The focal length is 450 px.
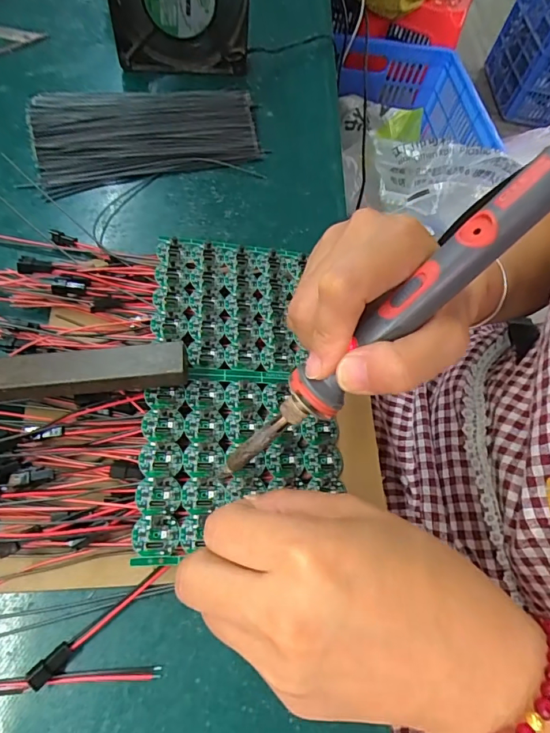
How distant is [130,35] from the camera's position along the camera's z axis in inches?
16.01

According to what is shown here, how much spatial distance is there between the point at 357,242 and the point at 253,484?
0.132 m

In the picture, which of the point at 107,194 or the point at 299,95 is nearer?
the point at 107,194

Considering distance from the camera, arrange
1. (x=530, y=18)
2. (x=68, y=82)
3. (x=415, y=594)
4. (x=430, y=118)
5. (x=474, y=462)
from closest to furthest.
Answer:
(x=415, y=594) < (x=474, y=462) < (x=68, y=82) < (x=430, y=118) < (x=530, y=18)

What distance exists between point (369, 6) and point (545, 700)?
142.7 centimetres

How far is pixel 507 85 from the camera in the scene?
1.663 metres

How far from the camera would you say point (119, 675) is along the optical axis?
0.657 feet

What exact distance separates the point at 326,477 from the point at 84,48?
1.524ft

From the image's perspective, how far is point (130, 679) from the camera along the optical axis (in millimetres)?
200

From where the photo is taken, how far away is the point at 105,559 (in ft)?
0.720

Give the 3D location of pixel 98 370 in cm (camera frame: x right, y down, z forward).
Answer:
(-9.0, 0.2, 22.8)

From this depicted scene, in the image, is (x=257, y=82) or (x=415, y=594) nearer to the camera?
(x=415, y=594)

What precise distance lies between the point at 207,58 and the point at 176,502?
1.344 ft

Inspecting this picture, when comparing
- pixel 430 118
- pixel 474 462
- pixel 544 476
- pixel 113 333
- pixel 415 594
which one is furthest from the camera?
pixel 430 118

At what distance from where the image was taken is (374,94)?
3.836ft

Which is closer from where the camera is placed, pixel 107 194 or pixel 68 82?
pixel 107 194

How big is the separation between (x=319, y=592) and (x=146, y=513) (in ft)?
0.347

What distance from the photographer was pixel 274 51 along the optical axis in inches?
17.49

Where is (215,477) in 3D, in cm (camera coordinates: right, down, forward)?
(-3.1, 5.8, 23.1)

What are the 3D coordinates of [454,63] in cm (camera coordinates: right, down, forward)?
(44.7, -75.5, 111.0)

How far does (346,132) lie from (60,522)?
1.043m

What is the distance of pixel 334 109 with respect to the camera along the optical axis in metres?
0.439

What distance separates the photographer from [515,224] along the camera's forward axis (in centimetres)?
16.7
